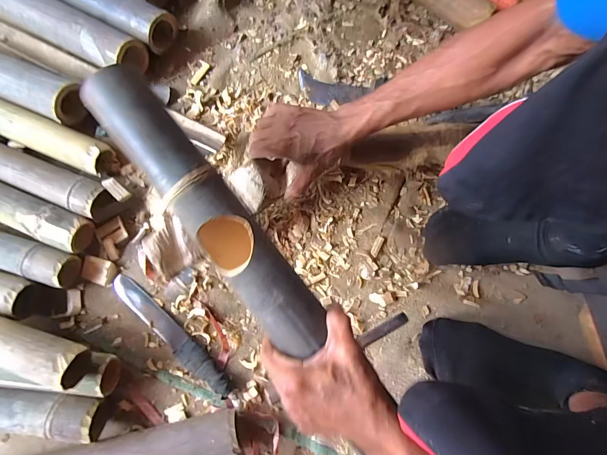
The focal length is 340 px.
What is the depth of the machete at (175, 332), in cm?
53.2
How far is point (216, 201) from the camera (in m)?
0.351
